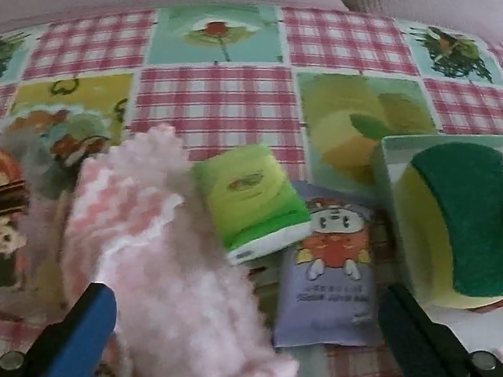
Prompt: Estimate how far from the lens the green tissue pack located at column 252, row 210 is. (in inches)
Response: 7.0 inches.

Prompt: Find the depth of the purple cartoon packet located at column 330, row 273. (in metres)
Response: 0.181 metres.

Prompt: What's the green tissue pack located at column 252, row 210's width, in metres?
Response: 0.045 metres.

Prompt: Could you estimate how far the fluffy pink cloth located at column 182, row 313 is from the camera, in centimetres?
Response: 15.8 centimetres.

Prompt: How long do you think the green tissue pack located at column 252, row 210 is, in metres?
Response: 0.064 metres.

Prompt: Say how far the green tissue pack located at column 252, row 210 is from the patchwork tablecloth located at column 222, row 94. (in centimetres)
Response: 11.7 centimetres.

